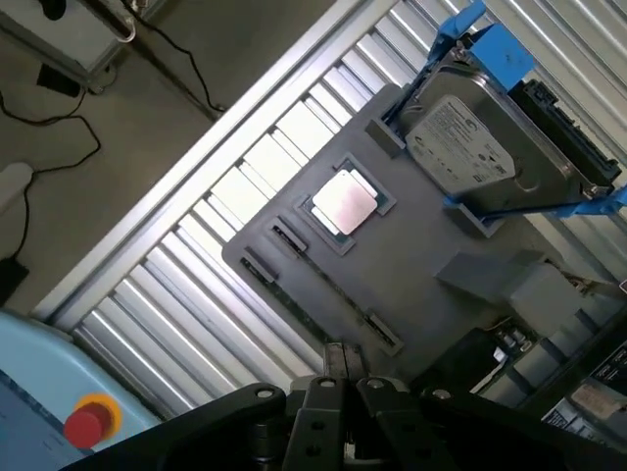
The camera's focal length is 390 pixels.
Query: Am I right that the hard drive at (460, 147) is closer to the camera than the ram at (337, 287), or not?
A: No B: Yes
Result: B
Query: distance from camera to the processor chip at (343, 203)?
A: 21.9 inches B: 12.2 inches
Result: B
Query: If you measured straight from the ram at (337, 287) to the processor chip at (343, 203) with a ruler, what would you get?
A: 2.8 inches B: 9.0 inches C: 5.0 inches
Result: A
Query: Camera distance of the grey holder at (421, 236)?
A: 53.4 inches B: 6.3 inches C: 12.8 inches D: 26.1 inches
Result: C
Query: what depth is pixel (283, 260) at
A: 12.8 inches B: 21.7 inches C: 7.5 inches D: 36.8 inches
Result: A
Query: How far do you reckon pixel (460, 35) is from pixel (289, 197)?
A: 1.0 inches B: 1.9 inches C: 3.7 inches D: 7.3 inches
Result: D
